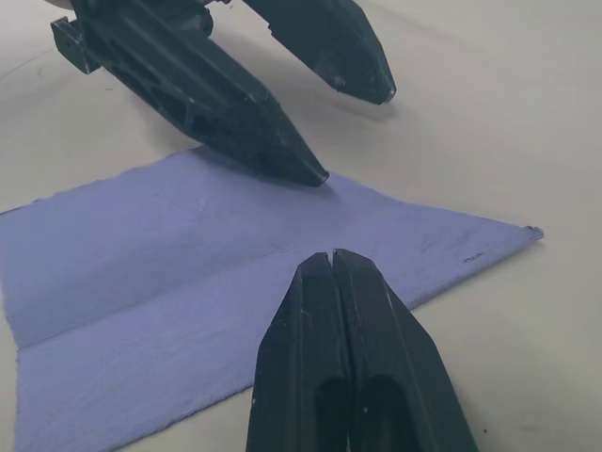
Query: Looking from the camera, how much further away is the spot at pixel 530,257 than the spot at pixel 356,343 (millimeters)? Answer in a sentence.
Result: The spot at pixel 530,257 sits deeper in the scene than the spot at pixel 356,343, by 46mm.
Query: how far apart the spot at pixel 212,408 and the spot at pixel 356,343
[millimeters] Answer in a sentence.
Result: Between the spot at pixel 212,408 and the spot at pixel 356,343, the distance is 45mm.
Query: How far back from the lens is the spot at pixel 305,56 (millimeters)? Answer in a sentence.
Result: The range from the camera to the spot at pixel 305,56 is 151mm.
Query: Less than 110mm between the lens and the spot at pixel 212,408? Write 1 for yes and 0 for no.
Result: 1
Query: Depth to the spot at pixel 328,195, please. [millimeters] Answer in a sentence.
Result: From where the picture was taken, the spot at pixel 328,195 is about 125mm away.
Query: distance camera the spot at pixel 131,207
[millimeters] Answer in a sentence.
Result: The distance between the lens and the spot at pixel 131,207 is 129mm.
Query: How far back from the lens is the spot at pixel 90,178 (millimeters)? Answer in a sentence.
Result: Seen from the camera, the spot at pixel 90,178 lies at a depth of 145mm.
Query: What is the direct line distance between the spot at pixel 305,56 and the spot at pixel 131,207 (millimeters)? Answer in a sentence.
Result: Measured in 3D, the distance from the spot at pixel 305,56 to the spot at pixel 131,207 is 91mm.
